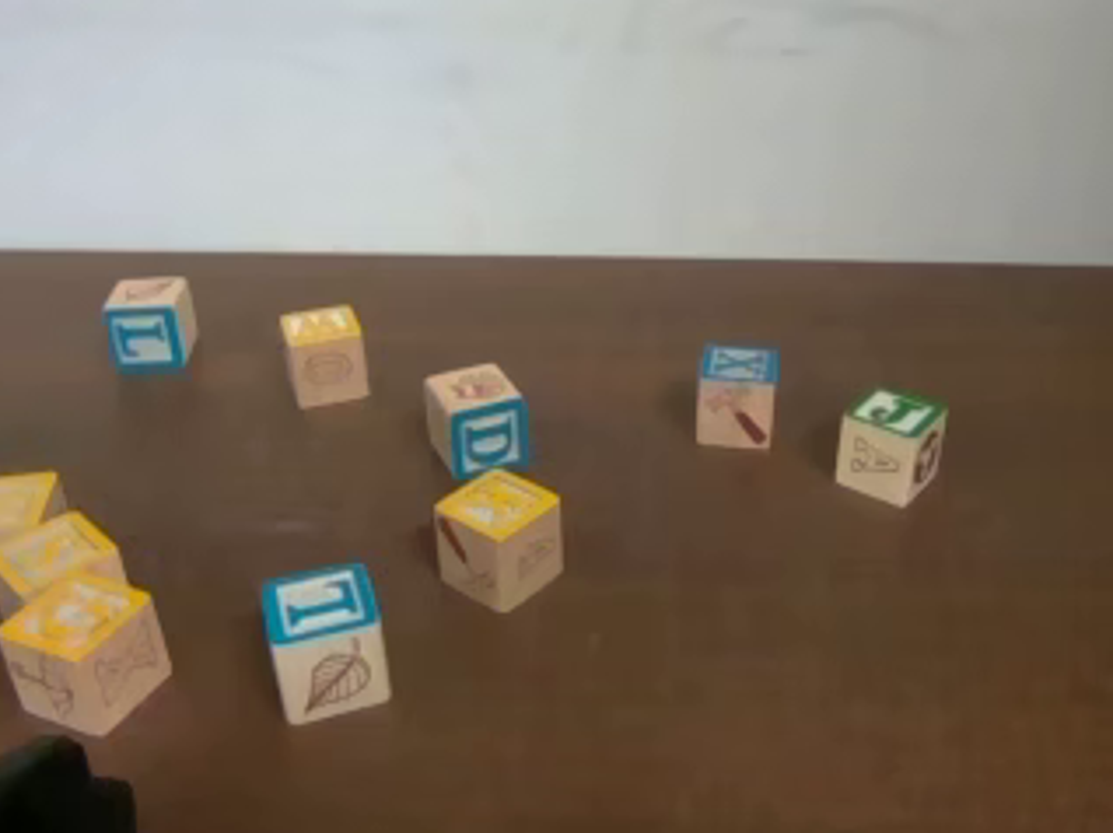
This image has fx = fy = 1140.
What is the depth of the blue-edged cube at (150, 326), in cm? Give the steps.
Physical size ≈ 4.1 cm
Edge pixels: (146, 277), (155, 368)
Size in pixels = sqrt((155 - 146)^2 + (368 - 277)^2) = 91 px
Distance = focal length * physical size / size in pixels = 1140 * 4.1 / 91 = 51.4 cm
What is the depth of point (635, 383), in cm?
50.0
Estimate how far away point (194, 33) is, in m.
0.568
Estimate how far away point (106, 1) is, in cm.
56.0
